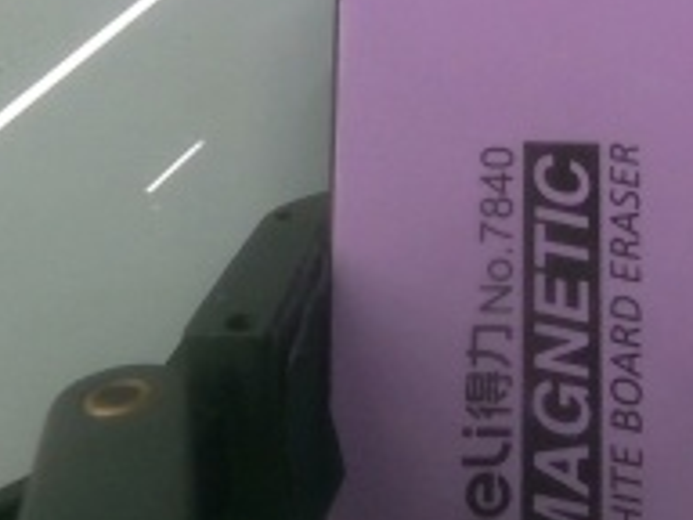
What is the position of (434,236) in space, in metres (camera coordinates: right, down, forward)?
(0.010, -0.003, 0.085)

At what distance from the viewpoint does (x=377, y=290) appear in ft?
0.283

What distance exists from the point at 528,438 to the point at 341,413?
0.066 ft

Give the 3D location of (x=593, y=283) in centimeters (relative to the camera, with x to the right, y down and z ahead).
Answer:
(2.7, 0.3, 8.2)

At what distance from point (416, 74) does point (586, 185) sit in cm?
2.2

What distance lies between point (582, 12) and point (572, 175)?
0.018m

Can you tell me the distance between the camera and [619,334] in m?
0.081

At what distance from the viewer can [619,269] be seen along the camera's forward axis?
0.081 metres

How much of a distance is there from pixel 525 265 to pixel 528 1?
2.9 centimetres

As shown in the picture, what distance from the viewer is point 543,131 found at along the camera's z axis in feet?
0.273

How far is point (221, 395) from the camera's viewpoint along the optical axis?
74 millimetres

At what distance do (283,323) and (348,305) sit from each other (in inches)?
0.51

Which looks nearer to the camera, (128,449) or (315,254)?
(128,449)

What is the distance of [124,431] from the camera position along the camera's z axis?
2.67 inches

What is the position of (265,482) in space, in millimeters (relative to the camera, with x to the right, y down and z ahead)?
(-7, 20, 74)

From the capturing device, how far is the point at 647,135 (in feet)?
0.267

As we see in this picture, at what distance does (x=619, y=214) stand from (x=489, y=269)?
1.5 centimetres

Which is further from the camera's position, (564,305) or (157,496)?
(564,305)

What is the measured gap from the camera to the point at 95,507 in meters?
0.060

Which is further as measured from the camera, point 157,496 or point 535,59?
point 535,59

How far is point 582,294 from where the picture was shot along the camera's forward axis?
0.268ft
